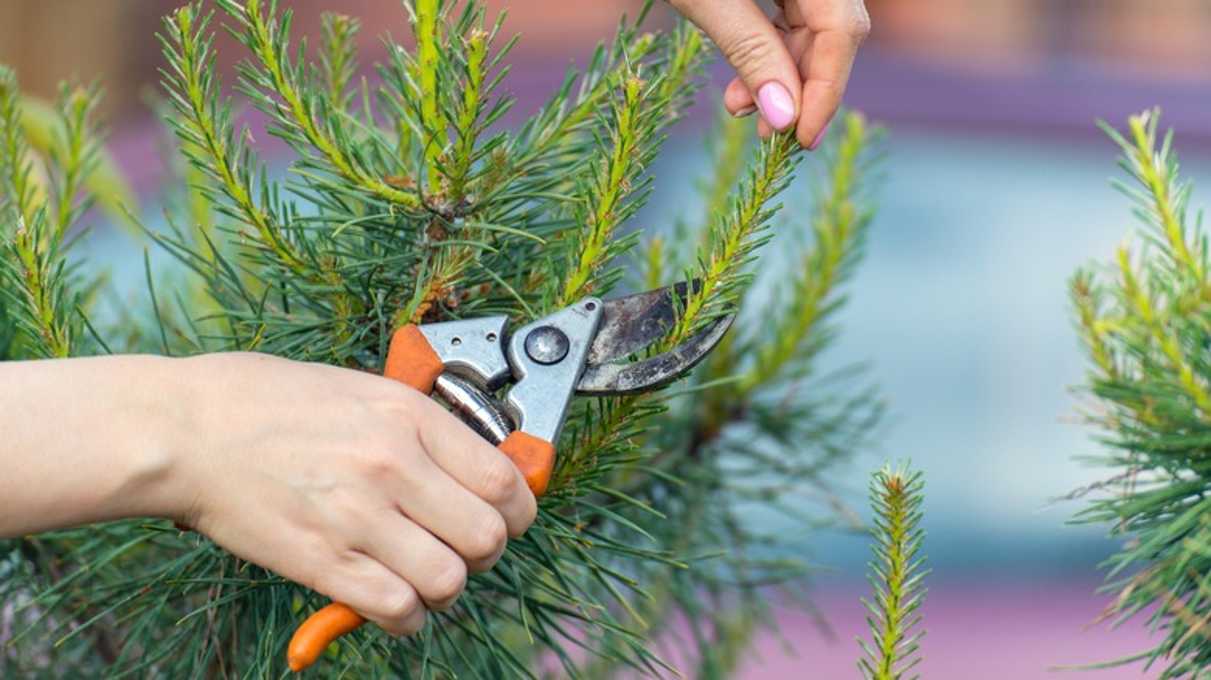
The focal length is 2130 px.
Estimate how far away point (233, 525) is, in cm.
71.1
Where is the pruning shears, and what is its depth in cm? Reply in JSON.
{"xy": [533, 390], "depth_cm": 79.6}
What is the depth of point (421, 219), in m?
0.804
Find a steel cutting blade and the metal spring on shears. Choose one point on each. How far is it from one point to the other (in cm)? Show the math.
Steel cutting blade: at (641, 334), depth ≈ 80.3 cm
Metal spring on shears: at (475, 407), depth ≈ 79.4 cm
Offset across the image ≈ 6.8 cm
Depth offset = 80.3 - 79.4 = 0.9 cm
Straight-line distance = √(offset across the image² + depth offset²) = √(6.8² + 0.9²) = 6.9 cm
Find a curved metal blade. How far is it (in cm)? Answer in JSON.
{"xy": [652, 365], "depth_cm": 77.4}
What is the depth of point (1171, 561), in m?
0.739
